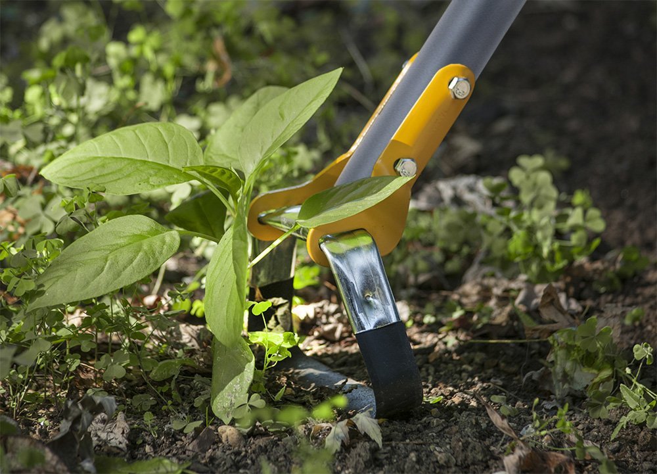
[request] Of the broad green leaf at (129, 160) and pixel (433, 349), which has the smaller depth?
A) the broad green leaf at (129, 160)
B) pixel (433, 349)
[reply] A
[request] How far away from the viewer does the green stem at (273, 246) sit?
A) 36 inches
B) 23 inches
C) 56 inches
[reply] B
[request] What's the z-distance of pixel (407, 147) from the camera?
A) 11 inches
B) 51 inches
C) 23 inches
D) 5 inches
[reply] C
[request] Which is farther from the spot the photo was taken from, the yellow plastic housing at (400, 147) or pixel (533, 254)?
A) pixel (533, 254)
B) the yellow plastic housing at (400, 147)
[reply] A
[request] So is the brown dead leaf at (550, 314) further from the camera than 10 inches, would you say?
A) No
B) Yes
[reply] B
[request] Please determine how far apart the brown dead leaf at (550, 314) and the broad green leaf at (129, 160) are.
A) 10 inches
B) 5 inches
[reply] A
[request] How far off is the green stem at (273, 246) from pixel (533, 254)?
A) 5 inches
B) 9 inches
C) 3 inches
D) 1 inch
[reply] B
